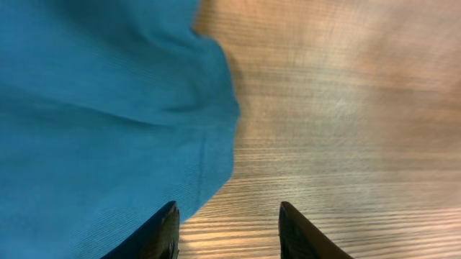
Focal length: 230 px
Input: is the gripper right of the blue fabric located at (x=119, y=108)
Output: yes
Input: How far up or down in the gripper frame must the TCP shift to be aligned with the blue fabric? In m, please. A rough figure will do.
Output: Jog 0.02 meters up.
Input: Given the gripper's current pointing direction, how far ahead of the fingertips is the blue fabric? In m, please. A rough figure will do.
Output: About 0.07 meters.
